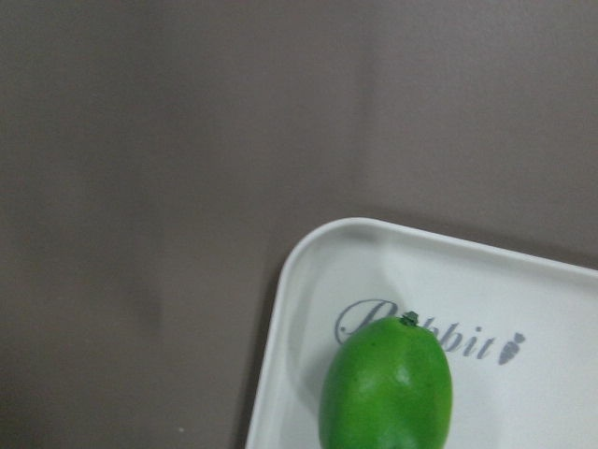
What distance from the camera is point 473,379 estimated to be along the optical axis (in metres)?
0.208

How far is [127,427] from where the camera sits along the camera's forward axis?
0.687 feet

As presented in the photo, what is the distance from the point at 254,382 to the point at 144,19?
0.573ft

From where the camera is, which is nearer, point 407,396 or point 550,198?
point 407,396

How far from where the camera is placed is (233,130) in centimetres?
19.9

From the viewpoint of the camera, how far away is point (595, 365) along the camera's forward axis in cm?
20.9

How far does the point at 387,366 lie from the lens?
16.1 cm

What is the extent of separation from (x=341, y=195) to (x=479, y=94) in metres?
0.078

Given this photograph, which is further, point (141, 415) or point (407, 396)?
point (141, 415)

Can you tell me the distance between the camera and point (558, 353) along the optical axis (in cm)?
20.8

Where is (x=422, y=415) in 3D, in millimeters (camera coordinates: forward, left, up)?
(157, -45, -68)

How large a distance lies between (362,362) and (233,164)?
0.103m

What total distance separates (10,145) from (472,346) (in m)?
0.234

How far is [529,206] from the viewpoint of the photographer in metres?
0.203

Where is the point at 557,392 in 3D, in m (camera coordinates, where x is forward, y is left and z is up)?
(0.209, -0.125, -0.080)

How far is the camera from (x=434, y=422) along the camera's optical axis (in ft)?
0.523

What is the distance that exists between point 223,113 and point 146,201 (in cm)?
5.4

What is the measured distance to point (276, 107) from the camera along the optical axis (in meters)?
0.198

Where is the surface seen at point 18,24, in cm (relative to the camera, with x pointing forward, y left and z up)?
(19.3, 12.6, 9.0)

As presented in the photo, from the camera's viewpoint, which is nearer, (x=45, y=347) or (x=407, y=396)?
(x=407, y=396)

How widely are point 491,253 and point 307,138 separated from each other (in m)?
0.099
